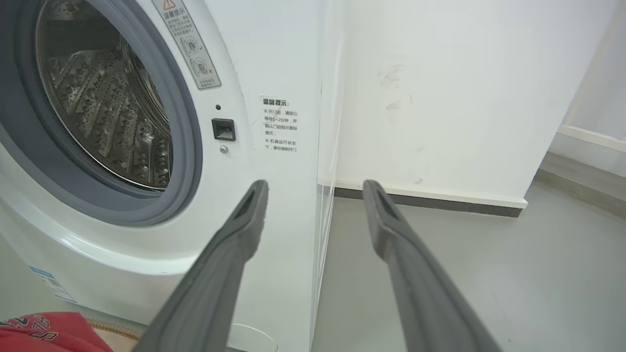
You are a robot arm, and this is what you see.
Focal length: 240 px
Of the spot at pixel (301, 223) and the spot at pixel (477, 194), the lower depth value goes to the spot at pixel (301, 223).
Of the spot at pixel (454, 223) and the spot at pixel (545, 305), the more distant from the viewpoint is the spot at pixel (454, 223).
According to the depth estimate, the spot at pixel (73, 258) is 16.0 in from the camera.
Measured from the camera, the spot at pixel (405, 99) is 29.0 in away.
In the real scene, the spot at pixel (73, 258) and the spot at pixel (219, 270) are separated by 20.9 in, point to point.
